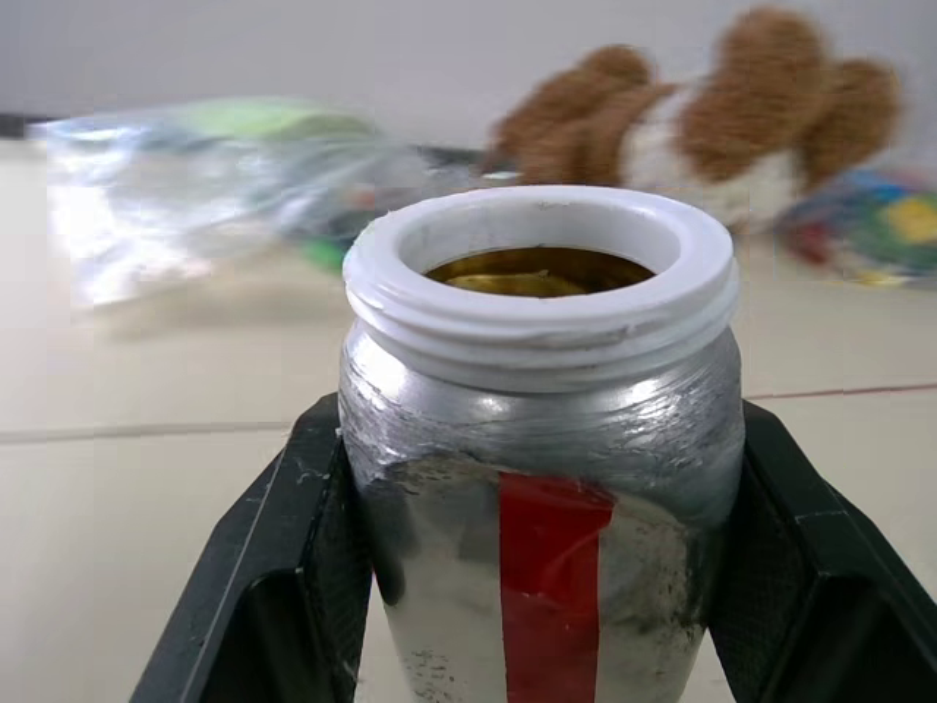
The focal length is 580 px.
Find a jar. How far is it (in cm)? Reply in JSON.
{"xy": [542, 440], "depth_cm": 5.6}
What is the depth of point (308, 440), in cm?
7.2
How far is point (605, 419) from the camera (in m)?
0.056
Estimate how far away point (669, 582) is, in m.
0.065
